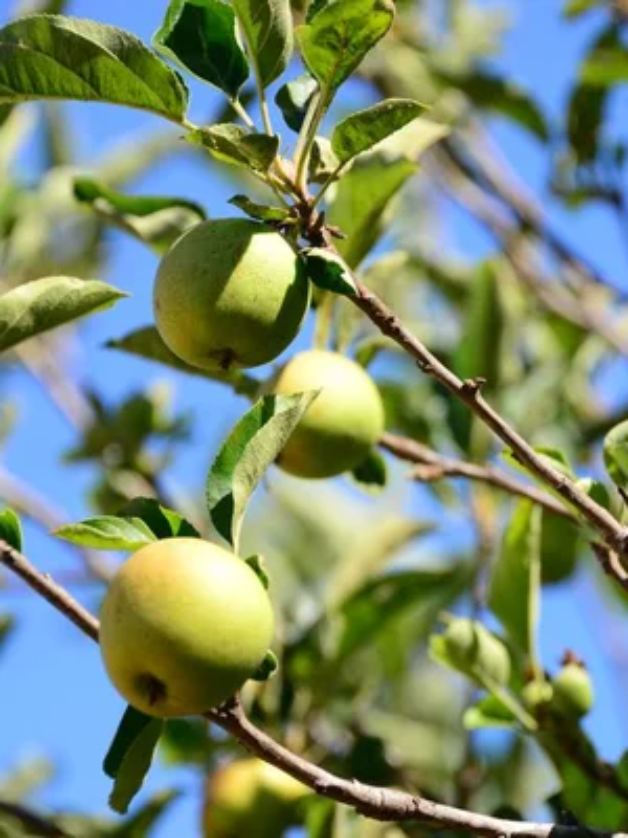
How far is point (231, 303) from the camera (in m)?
2.376
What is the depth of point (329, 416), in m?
2.480
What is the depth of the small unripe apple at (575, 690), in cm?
251.5
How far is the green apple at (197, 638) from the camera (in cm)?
231.3
